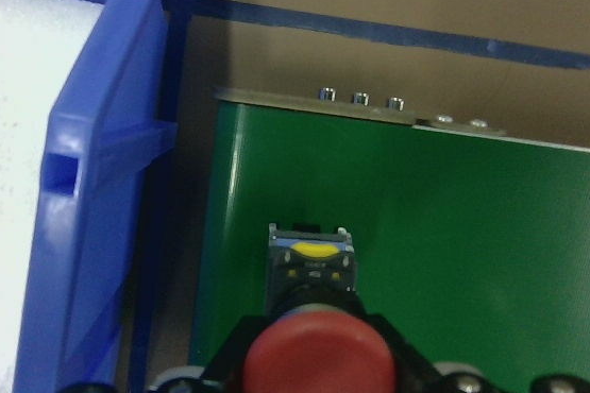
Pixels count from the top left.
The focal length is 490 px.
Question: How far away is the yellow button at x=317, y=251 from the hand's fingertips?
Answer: 0.030 meters

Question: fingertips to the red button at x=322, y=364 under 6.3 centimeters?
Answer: yes

